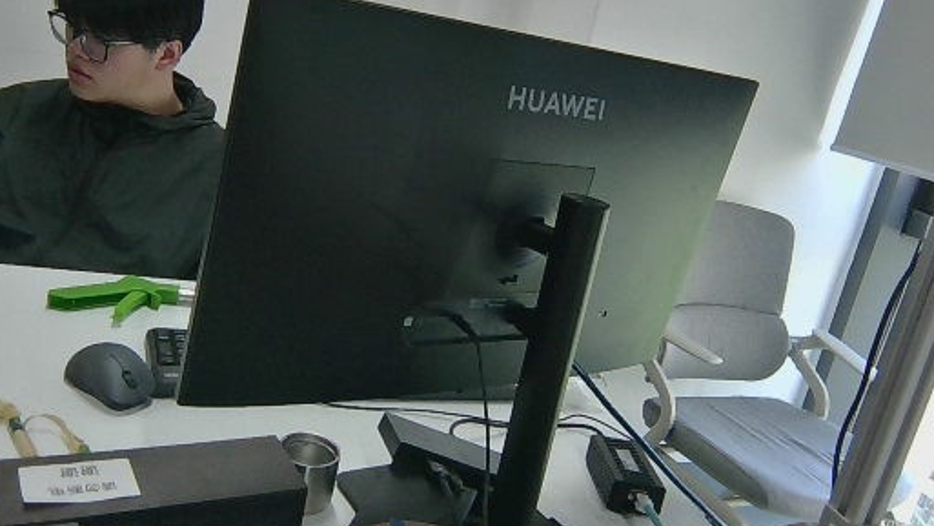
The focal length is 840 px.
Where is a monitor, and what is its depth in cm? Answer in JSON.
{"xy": [399, 139], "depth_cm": 61.8}
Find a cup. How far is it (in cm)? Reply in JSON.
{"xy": [314, 454], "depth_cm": 75.7}
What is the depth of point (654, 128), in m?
0.747
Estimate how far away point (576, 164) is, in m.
0.713
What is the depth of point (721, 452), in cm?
169.0
